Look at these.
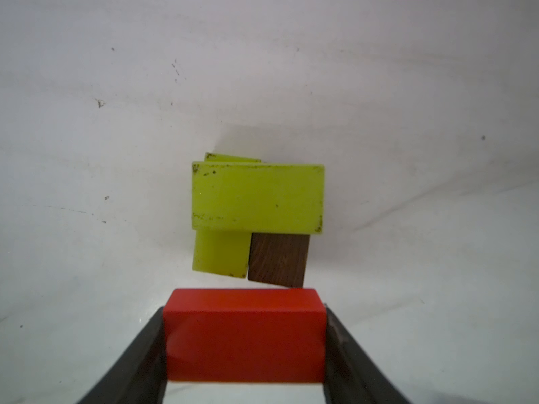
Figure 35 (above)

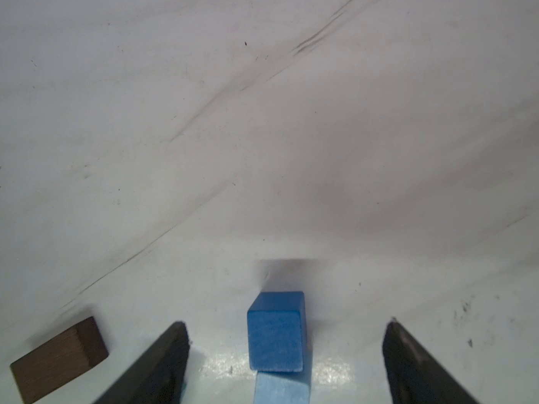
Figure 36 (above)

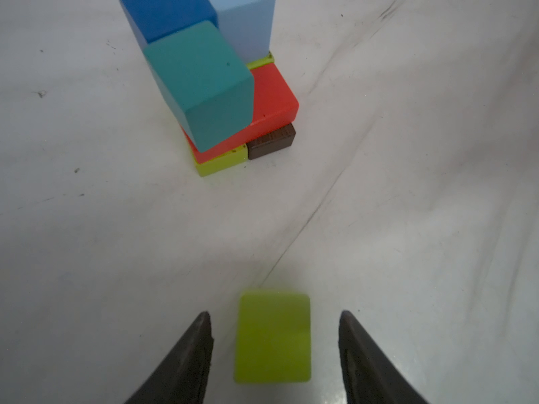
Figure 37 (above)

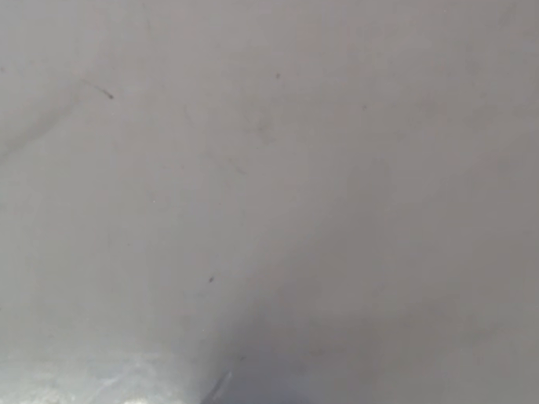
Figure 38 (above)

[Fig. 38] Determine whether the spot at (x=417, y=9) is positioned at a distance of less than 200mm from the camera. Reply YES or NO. YES
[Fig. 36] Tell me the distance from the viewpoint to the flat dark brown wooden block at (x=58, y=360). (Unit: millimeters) 188mm
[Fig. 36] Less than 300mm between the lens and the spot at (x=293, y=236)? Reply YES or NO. YES
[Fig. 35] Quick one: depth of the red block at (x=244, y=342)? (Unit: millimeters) 83mm
